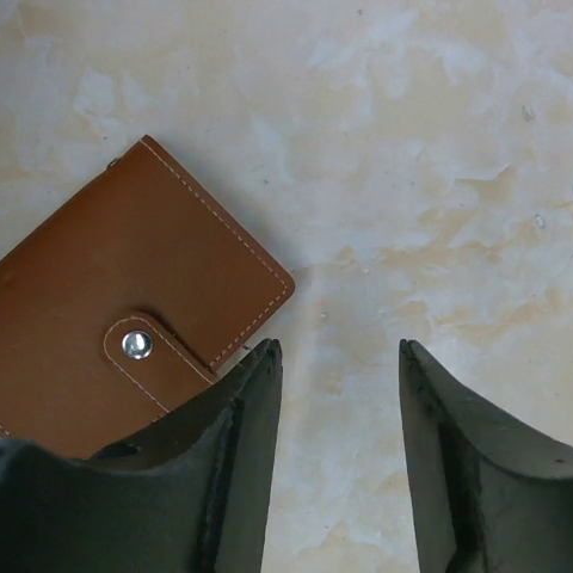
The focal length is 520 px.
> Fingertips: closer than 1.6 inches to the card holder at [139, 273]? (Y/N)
N
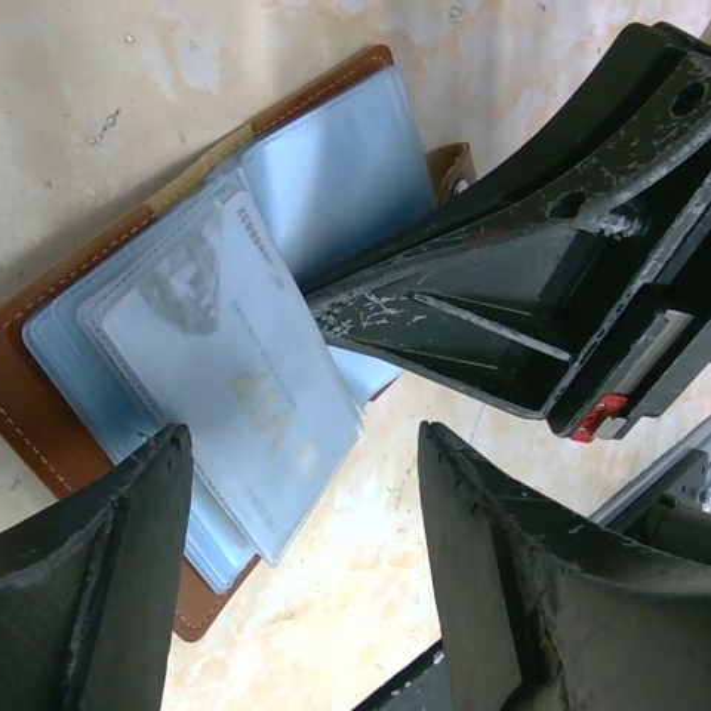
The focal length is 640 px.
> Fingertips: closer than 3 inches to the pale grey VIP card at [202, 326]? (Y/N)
Y
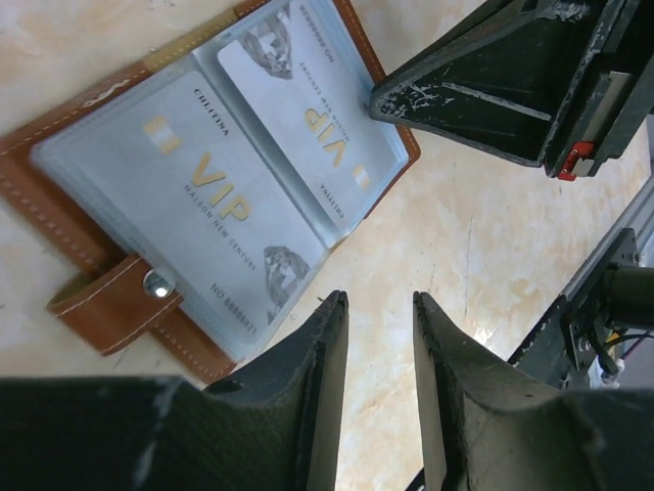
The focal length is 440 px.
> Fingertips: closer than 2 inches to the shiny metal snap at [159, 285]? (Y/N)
N
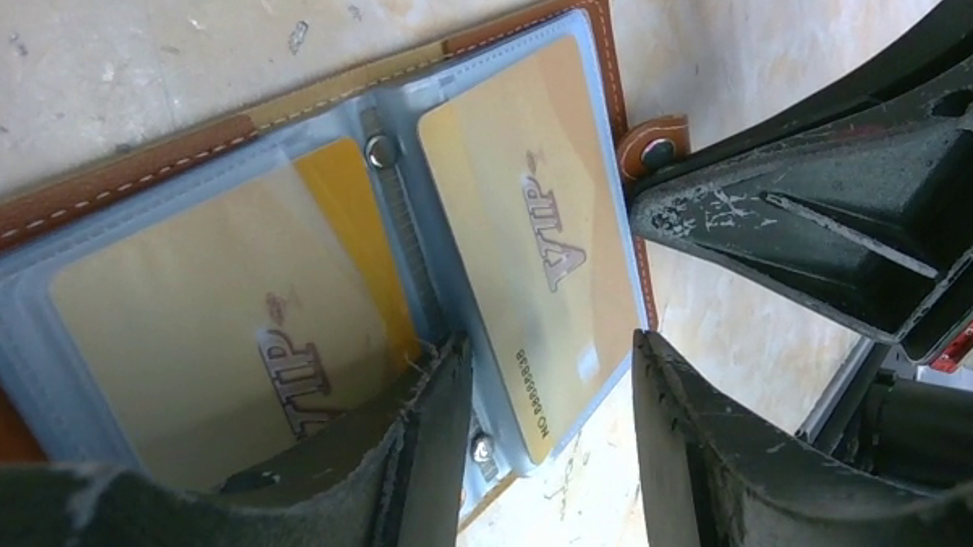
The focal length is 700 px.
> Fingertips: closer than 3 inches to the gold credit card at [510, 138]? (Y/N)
Y
